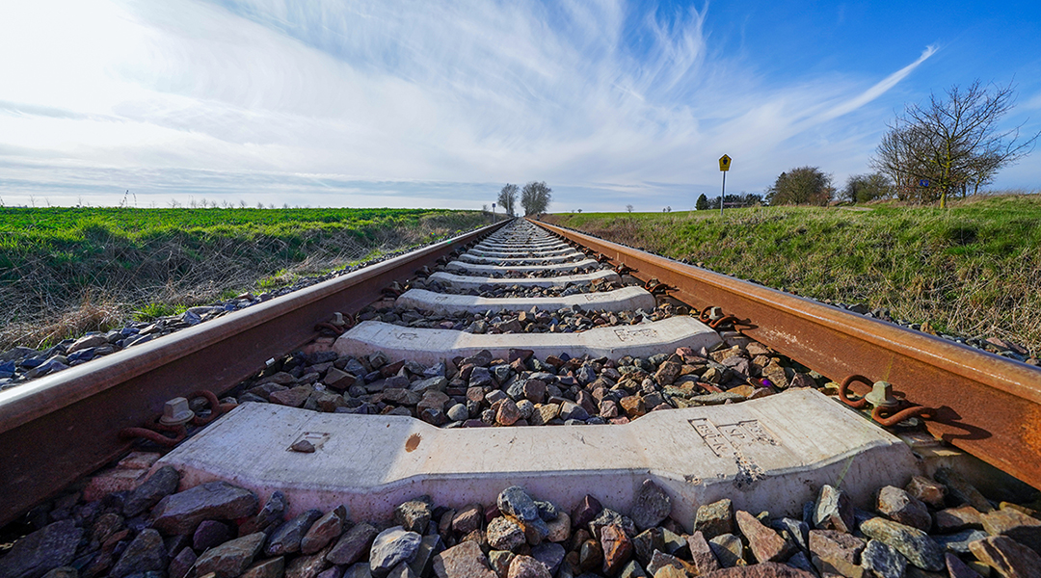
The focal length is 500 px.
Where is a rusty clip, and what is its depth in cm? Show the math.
Position in the image: (177, 420)
Edge pixels: (120, 436), (235, 404)
Span in the image = √((235 - 120)² + (436 - 404)²) = 119 px
Actual span ≈ 19.0 cm
Depth = focal length × actual span / span in the image = 500 × 19.0 / 119 = 79.8 cm
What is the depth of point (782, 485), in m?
0.671
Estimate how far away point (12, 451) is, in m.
0.640
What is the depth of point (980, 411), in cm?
70.9
